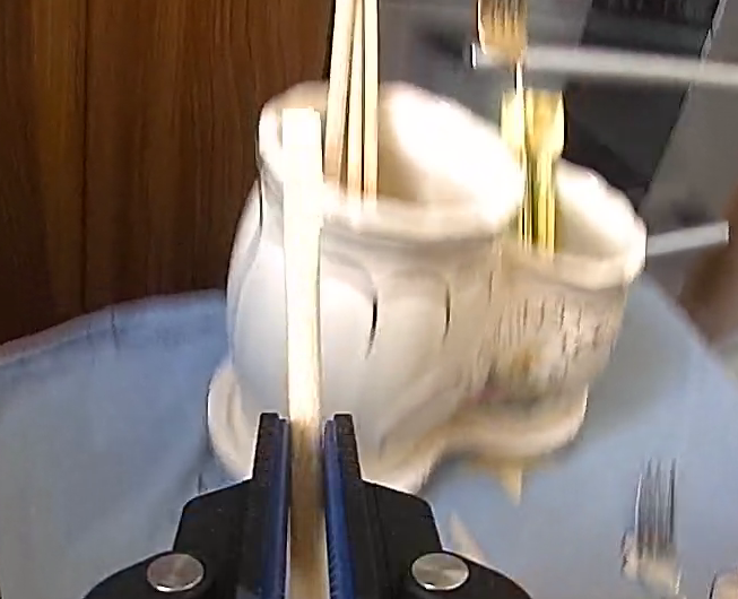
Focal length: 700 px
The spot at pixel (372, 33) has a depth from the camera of 0.227 m.
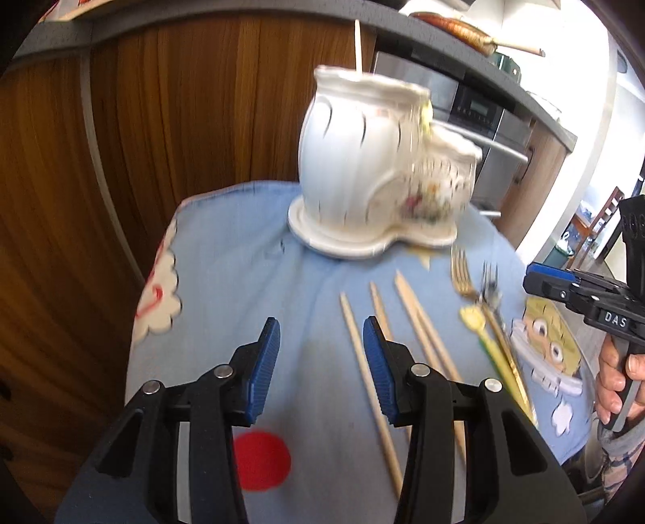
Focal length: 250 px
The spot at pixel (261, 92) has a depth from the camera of 0.304 m.
